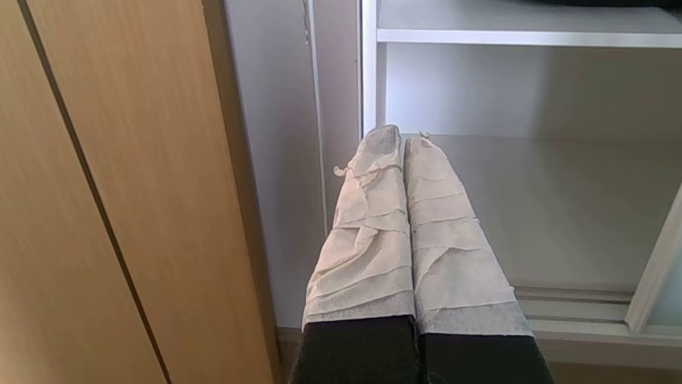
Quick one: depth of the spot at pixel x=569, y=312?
86.7 cm
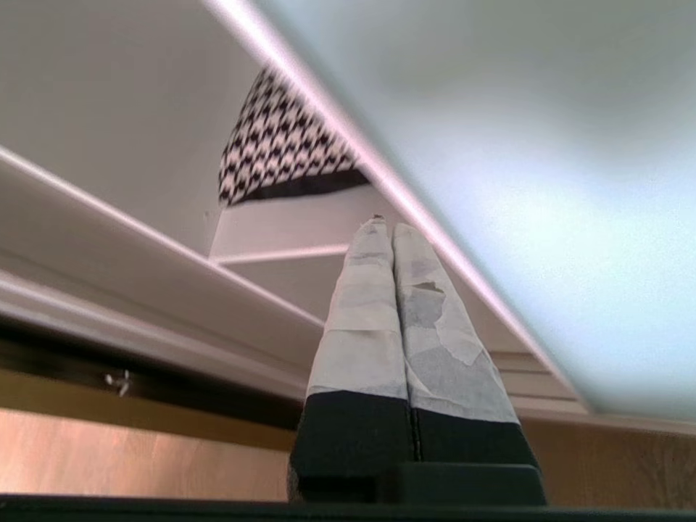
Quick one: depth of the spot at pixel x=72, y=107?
48.5 cm
